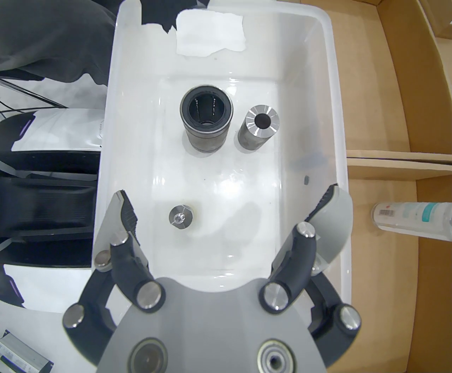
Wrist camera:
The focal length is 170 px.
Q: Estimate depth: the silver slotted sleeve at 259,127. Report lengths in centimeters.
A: 19.2
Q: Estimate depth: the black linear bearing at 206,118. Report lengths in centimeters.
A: 21.6
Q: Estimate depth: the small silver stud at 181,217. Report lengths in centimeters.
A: 16.7
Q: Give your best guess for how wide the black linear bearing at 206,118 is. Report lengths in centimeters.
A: 4.7
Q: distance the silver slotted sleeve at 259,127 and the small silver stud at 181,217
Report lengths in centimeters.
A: 12.9
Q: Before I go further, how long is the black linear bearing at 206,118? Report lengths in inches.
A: 2.9
